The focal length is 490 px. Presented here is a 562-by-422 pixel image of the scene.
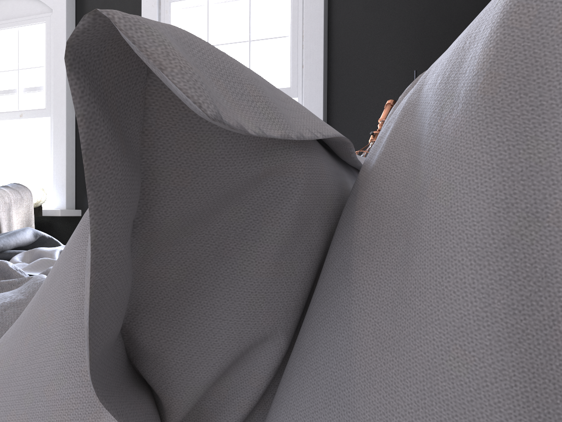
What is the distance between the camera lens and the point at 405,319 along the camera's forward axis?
0.26 m

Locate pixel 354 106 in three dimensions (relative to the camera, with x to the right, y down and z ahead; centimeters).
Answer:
(63, -98, 421)

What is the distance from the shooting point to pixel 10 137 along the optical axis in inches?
217

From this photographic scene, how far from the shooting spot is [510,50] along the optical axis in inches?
9.3

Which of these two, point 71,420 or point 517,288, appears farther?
point 71,420

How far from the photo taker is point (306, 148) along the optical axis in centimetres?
33

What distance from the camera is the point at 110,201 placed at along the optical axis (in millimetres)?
218

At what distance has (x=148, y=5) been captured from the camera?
4.73m

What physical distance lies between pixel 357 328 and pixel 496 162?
0.12m

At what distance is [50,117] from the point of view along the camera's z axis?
5198mm

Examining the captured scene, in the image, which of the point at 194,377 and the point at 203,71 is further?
the point at 194,377

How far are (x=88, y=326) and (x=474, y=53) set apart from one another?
0.81ft

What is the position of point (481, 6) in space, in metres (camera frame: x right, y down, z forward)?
(1.59, -1.70, 3.85)

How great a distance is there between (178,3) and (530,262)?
5053 mm

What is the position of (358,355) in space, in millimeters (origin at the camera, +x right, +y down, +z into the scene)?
(45, 78, 283)

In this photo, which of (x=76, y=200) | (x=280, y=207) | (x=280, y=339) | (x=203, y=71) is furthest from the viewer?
(x=76, y=200)

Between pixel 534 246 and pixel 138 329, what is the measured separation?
25 cm

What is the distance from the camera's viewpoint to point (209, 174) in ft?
0.93

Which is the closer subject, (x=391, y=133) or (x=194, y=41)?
(x=194, y=41)

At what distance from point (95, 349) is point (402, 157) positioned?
0.22m

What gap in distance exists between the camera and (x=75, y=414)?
374 mm

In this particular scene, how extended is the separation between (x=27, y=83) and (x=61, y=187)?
1.26m

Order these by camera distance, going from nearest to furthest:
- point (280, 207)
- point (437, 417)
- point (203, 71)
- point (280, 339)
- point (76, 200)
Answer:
point (203, 71), point (437, 417), point (280, 207), point (280, 339), point (76, 200)
